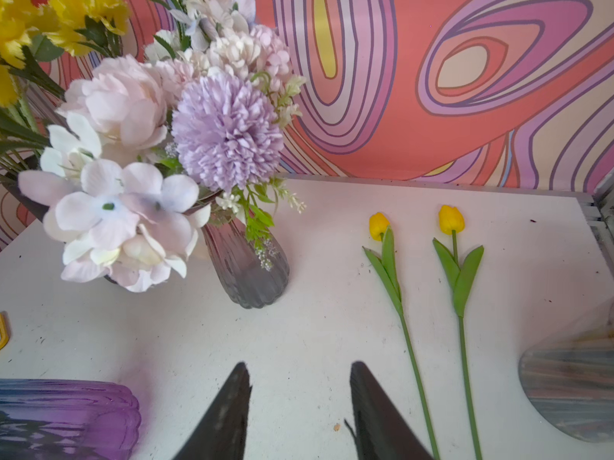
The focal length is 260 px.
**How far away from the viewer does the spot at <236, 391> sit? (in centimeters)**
Depth: 7.5 cm.

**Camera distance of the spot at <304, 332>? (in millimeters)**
Somewhere near 362 mm.

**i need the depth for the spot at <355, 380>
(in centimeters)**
It's 9.0 cm away.

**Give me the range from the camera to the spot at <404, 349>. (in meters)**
0.333 m, roughly.

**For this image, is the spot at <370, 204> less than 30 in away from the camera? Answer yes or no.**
yes

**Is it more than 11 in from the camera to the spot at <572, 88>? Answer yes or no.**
yes

